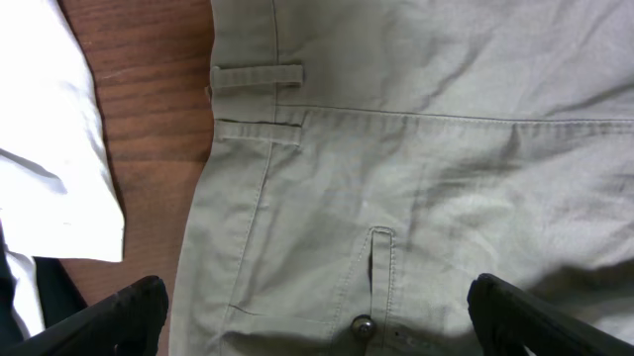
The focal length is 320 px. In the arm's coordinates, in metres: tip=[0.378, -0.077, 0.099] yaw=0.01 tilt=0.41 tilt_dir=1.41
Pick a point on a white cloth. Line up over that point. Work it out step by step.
White cloth: pixel (50, 148)
Where the gripper would land: (305, 222)
Error right in the picture ≈ -0.146 m
Error up in the picture ≈ 0.045 m
Picture right, in the arm's axes = (cos(yaw), sin(yaw)) = (cos(0.01), sin(0.01)) = (1.000, 0.010)
Picture up, in the arm's axes = (-sin(yaw), cos(yaw)) = (-0.010, 1.000)
Move = error right * picture right + error up * picture up = -0.146 * (1.000, 0.010) + 0.045 * (-0.010, 1.000) = (-0.146, 0.044) m
Target = tip + move = (0.378, -0.077) + (-0.146, 0.044) = (0.232, -0.033) m
Distance to move = sqrt((-0.146)^2 + 0.044^2) = 0.152 m
Lined up to begin with (within 0.02 m)? 0.152 >= 0.02, so no
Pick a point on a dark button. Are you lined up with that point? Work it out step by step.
Dark button: pixel (364, 324)
Where the gripper would land: (305, 222)
Error right in the picture ≈ 0.038 m
Error up in the picture ≈ -0.068 m
Picture right, in the arm's axes = (cos(yaw), sin(yaw)) = (cos(0.01), sin(0.01)) = (1.000, 0.010)
Picture up, in the arm's axes = (-sin(yaw), cos(yaw)) = (-0.010, 1.000)
Move = error right * picture right + error up * picture up = 0.038 * (1.000, 0.010) + (-0.068) * (-0.010, 1.000) = (0.039, -0.068) m
Target = tip + move = (0.378, -0.077) + (0.039, -0.068) = (0.417, -0.145) m
Distance to move = sqrt(0.039^2 + (-0.068)^2) = 0.078 m
Lined up (within 0.02 m)? 0.078 >= 0.02, so no
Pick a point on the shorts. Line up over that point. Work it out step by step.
Shorts: pixel (447, 148)
Where the gripper would land: (305, 222)
Error right in the picture ≈ 0.089 m
Error up in the picture ≈ 0.047 m
Picture right, in the arm's axes = (cos(yaw), sin(yaw)) = (cos(0.01), sin(0.01)) = (1.000, 0.010)
Picture up, in the arm's axes = (-sin(yaw), cos(yaw)) = (-0.010, 1.000)
Move = error right * picture right + error up * picture up = 0.089 * (1.000, 0.010) + 0.047 * (-0.010, 1.000) = (0.089, 0.048) m
Target = tip + move = (0.378, -0.077) + (0.089, 0.048) = (0.467, -0.029) m
Distance to move = sqrt(0.089^2 + 0.048^2) = 0.101 m
Lined up to begin with (within 0.02 m)? 0.101 >= 0.02, so no
